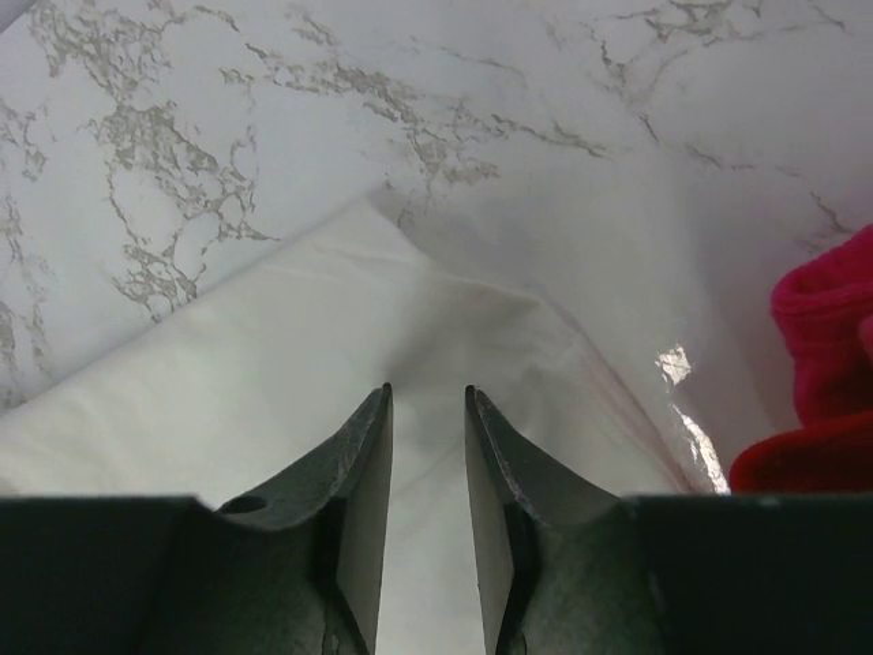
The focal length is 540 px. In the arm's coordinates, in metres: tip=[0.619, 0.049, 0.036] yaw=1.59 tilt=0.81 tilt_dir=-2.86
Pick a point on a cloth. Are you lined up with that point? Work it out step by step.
Cloth: pixel (823, 300)
Going straight down, the gripper lands at: (440, 392)
Gap right in the picture ≈ 0.087 m
Gap up in the picture ≈ 0.029 m
Picture right, in the arm's axes = (cos(yaw), sin(yaw)) = (cos(1.59), sin(1.59)) = (-0.019, 1.000)
Picture up, in the arm's axes = (-sin(yaw), cos(yaw)) = (-1.000, -0.019)
Move = gap right · picture right + gap up · picture up = 0.087 · (-0.019, 1.000) + 0.029 · (-1.000, -0.019) = (-0.031, 0.086) m
Goal = tip + move = (0.619, 0.049) + (-0.031, 0.086) = (0.588, 0.135) m
Distance to move = √((-0.031)² + 0.086²) = 0.091 m
Lined up (within 0.02 m)? 0.091 ≥ 0.02, so no
